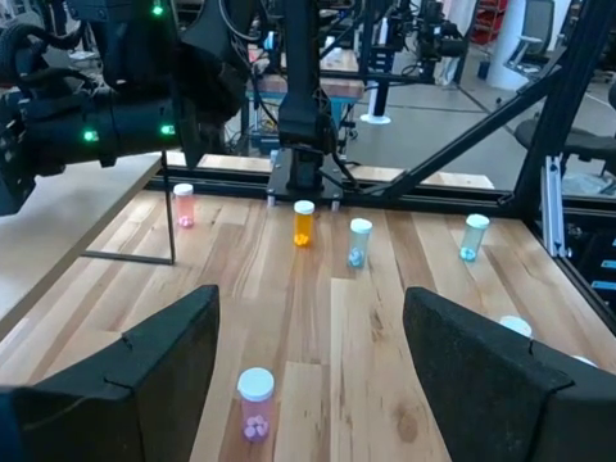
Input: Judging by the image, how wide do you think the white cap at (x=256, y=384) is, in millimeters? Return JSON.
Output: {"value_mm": 28}
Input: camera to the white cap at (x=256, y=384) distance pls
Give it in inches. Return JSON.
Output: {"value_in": 12.5}
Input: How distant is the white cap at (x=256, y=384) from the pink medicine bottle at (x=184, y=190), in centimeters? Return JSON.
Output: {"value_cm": 36.4}
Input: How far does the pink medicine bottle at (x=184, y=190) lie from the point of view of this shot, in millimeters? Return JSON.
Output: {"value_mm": 610}
